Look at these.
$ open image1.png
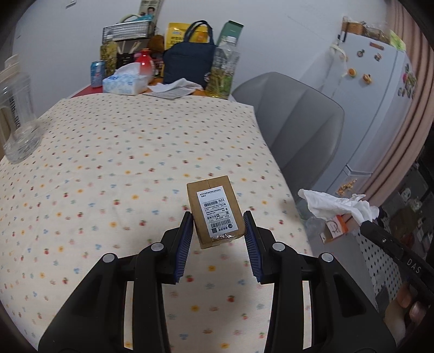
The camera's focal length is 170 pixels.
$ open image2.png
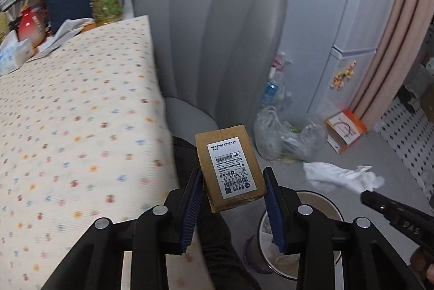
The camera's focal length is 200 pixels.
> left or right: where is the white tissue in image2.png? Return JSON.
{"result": "right"}
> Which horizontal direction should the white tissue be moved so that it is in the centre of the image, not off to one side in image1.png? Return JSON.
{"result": "right"}
